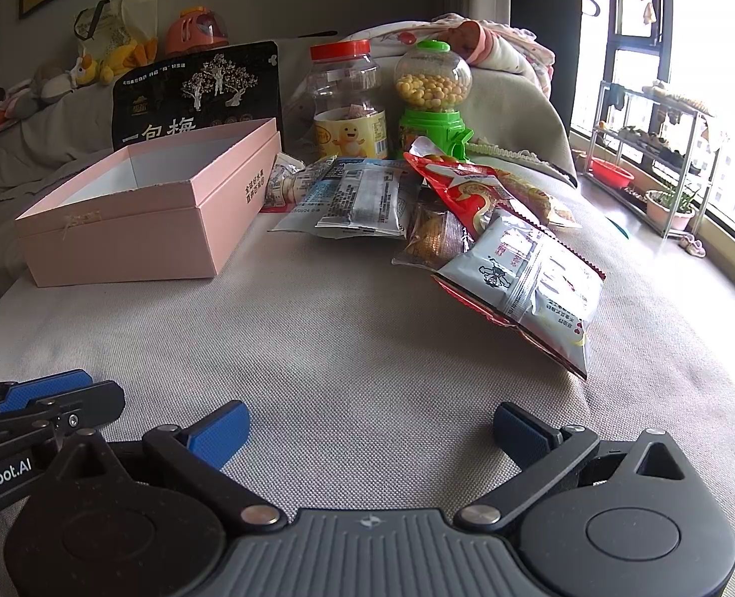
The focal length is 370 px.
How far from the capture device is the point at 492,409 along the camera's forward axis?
0.491ft

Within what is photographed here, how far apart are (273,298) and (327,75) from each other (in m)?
0.275

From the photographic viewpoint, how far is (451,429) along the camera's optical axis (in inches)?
5.62

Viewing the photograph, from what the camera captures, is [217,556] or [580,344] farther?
[580,344]

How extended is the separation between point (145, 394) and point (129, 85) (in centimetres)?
44.1

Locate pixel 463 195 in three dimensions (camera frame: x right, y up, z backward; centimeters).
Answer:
(6.2, 6.8, -23.4)

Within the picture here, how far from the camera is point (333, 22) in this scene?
941mm

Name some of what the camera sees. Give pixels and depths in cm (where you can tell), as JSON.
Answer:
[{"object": "green candy dispenser", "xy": [434, 99], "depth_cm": 35.4}, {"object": "black bag", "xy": [196, 94], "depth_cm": 38.0}, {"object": "metal rack", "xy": [657, 144], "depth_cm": 157.4}, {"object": "red-lidded clear jar", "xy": [349, 104]}]

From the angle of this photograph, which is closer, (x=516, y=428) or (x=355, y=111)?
(x=516, y=428)

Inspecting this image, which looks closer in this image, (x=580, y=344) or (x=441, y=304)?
(x=580, y=344)

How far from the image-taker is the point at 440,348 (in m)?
0.180

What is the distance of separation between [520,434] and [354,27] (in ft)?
4.058

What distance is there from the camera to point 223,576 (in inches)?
1.45

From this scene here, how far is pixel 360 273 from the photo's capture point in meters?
0.233

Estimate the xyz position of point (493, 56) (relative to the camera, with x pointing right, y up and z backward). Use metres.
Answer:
(0.157, 0.309, -0.381)

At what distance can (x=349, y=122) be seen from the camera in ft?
1.187

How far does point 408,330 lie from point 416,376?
31 mm

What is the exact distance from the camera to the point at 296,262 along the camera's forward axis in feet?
0.803
